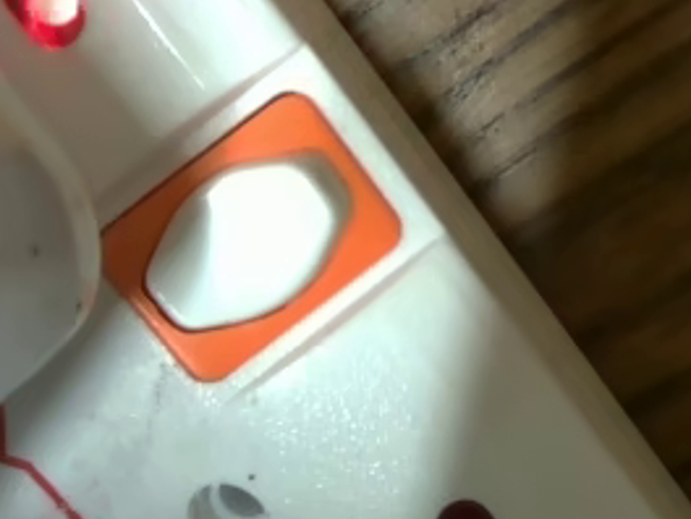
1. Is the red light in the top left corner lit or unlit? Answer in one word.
Lit
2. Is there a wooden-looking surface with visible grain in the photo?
Yes, a brown surface with wood grain is visible.
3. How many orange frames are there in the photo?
There is one orange frame.
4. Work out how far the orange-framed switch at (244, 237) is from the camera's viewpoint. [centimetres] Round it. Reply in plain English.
I'd estimate 7 centimeters.
